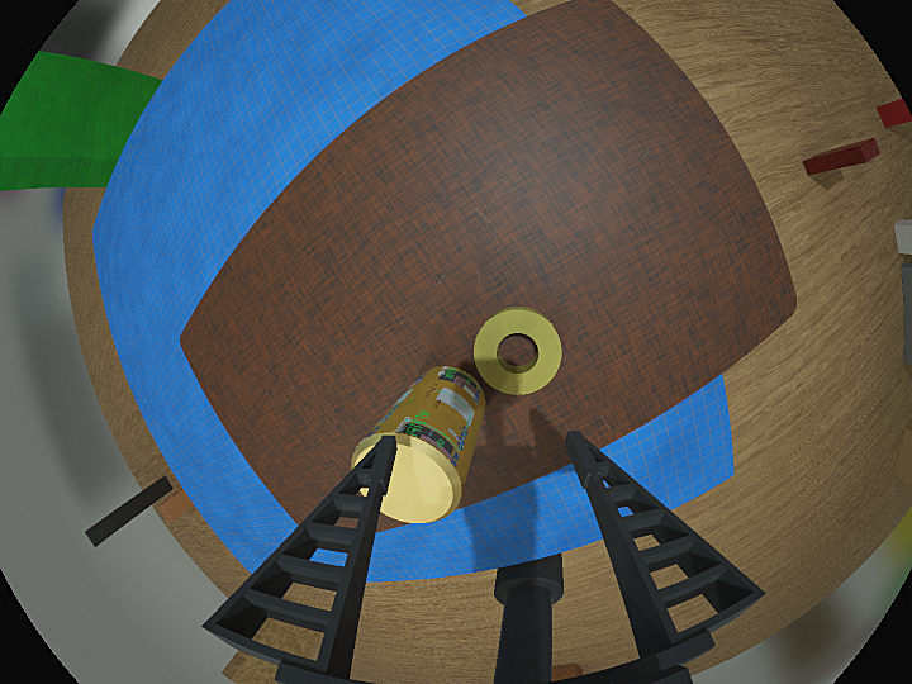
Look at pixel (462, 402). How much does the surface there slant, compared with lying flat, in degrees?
90 degrees
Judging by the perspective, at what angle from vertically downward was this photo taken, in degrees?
18 degrees
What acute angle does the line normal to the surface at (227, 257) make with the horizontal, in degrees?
86 degrees
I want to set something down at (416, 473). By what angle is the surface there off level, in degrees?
0 degrees
